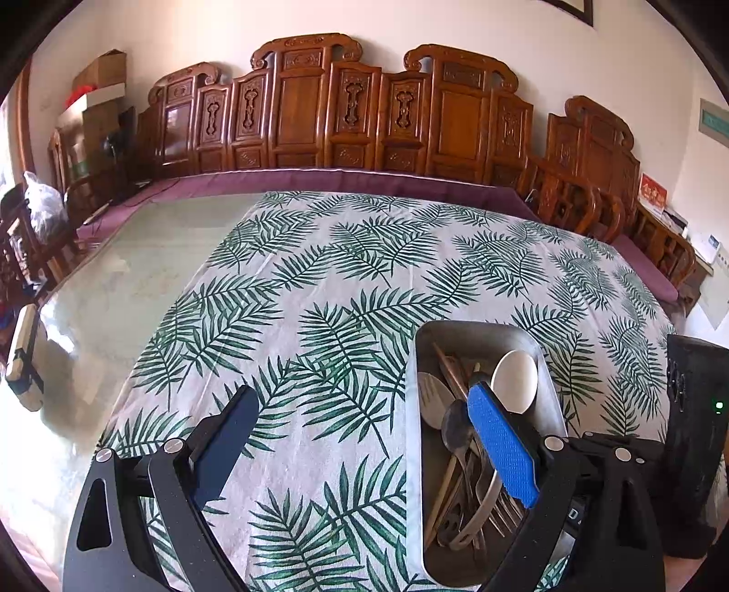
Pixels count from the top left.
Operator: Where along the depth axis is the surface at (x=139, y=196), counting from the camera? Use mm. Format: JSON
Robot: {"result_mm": 942}
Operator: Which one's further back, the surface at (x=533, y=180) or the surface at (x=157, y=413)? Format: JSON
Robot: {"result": "surface at (x=533, y=180)"}
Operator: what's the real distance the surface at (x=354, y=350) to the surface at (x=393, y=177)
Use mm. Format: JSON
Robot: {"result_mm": 930}
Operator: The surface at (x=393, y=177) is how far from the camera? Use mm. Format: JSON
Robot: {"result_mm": 1007}
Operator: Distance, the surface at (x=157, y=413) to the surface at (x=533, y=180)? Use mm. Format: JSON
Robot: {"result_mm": 1332}
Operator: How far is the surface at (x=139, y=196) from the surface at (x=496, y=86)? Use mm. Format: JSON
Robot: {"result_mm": 1722}
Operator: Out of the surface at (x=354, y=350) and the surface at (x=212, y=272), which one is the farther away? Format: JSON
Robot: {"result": "surface at (x=212, y=272)"}
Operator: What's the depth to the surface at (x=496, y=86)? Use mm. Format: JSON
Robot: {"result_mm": 823}
